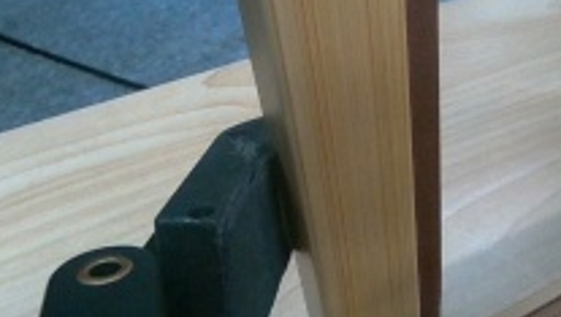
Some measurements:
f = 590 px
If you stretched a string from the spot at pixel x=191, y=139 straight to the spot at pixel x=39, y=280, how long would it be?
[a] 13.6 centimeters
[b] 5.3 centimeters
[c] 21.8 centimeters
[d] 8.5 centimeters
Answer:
[d]
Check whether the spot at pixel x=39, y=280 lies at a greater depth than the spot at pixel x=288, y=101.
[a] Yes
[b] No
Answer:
[a]
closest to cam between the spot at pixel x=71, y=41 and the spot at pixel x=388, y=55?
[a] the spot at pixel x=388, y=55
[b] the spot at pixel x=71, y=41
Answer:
[a]
